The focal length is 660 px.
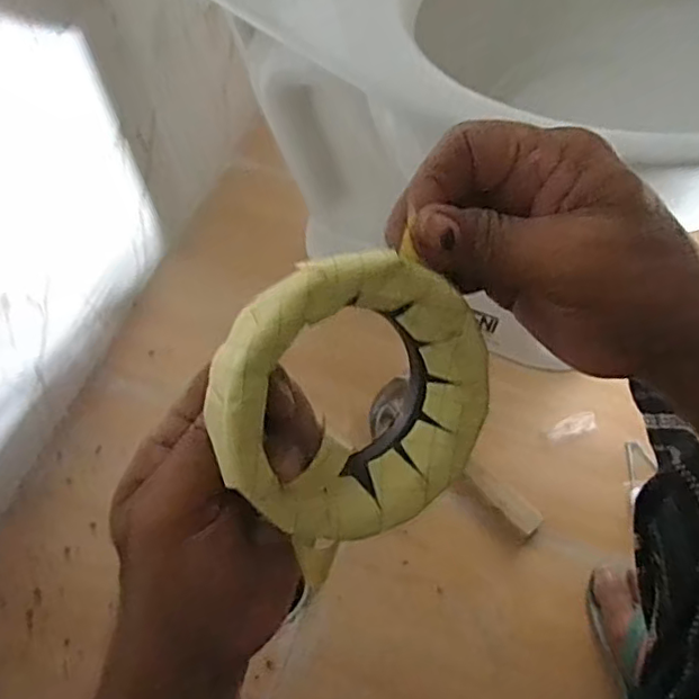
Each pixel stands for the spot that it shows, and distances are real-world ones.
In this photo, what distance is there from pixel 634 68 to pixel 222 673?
0.668m

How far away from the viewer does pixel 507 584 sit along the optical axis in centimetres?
72.2

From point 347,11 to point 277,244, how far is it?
52.3 centimetres

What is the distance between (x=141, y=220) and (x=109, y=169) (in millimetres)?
97

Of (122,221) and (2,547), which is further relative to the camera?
(122,221)

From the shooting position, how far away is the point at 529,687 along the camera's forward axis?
68.3cm

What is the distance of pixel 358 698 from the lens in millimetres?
697

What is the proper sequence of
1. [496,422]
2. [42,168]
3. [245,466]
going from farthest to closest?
[496,422]
[42,168]
[245,466]

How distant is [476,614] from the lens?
0.712 m

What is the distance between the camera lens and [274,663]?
709 millimetres

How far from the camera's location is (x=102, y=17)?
74.4cm

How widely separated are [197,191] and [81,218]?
0.762ft

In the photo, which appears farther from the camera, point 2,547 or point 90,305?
point 90,305

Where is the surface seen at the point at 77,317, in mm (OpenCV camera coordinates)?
(-339, -36, 850)

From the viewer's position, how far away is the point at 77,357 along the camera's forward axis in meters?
0.869

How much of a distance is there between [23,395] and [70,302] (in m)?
0.125

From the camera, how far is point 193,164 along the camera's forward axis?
3.256ft

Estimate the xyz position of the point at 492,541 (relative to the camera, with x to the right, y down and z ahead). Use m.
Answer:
(0.165, 0.222, 0.736)

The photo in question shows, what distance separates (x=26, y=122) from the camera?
0.697 meters

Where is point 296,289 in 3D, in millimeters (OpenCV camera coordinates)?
(-18, -20, 239)

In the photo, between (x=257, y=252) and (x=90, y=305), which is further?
(x=257, y=252)

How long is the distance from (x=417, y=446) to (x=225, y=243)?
2.642 ft

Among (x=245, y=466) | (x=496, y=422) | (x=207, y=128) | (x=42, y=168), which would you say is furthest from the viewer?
(x=207, y=128)
